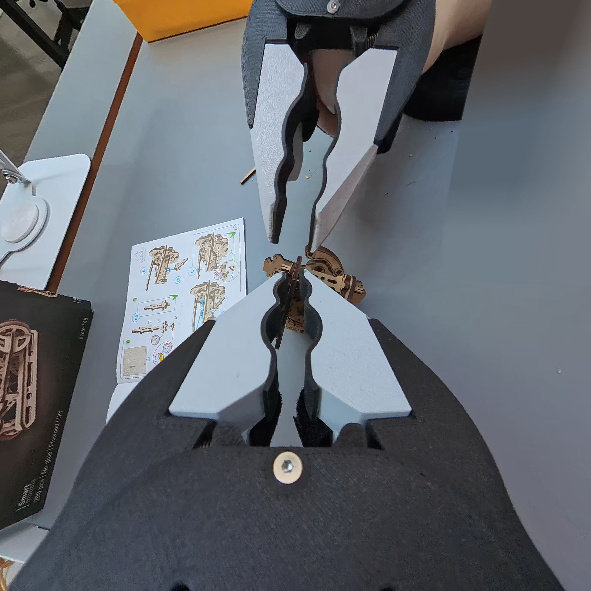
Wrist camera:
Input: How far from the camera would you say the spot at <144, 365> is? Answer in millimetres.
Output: 239 mm
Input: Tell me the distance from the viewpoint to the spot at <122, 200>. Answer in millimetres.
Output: 314 mm
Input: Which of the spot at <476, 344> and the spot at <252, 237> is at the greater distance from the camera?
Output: the spot at <252, 237>
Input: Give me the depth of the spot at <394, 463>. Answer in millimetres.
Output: 51 mm
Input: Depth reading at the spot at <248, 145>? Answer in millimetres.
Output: 285 mm
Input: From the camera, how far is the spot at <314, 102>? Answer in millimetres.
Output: 158 mm
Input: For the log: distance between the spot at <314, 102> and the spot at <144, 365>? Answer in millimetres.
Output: 261 mm
